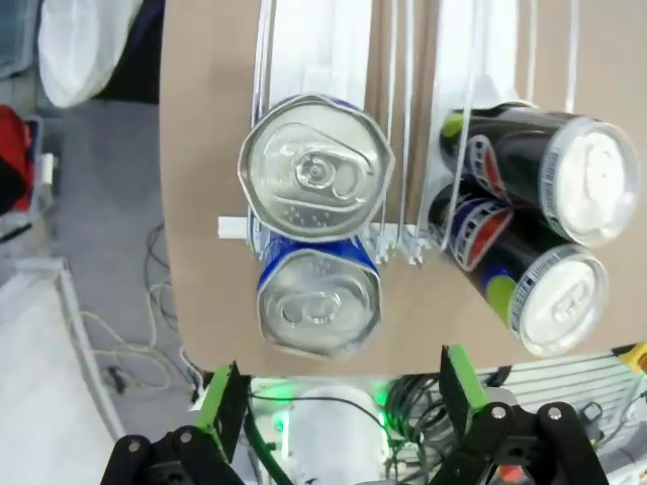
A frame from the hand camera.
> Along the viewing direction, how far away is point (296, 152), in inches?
about 4 in
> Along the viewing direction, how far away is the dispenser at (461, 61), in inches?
about 9 in
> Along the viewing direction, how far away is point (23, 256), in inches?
about 46 in
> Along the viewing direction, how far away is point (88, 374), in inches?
about 54 in
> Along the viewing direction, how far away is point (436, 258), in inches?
about 12 in
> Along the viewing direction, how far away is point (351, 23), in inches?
about 8 in
